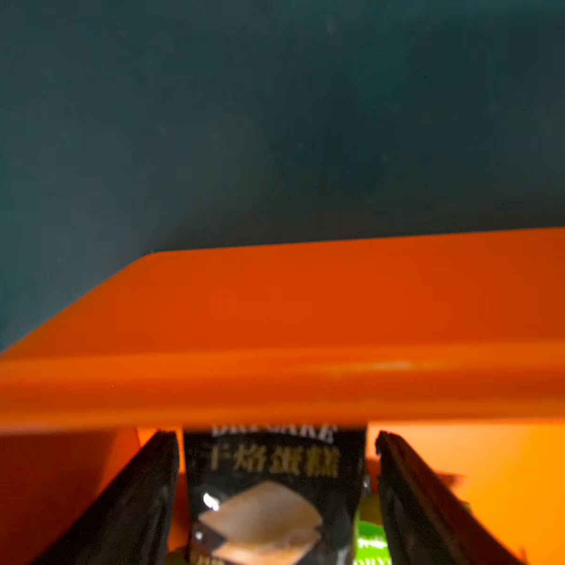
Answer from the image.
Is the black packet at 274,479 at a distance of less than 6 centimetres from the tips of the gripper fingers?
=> yes
